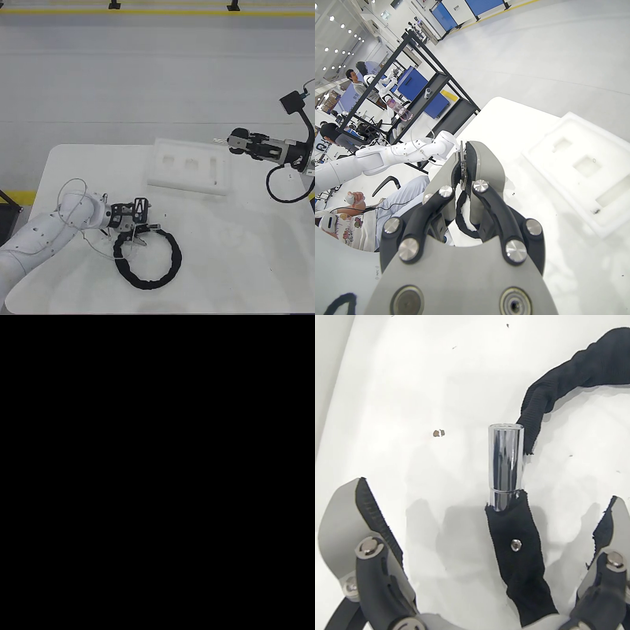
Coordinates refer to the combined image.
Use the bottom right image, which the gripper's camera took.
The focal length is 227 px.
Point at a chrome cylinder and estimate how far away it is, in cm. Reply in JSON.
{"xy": [507, 463], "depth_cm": 11.6}
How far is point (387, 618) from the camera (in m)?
0.066
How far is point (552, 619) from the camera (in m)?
0.063
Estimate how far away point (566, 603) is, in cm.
13.3
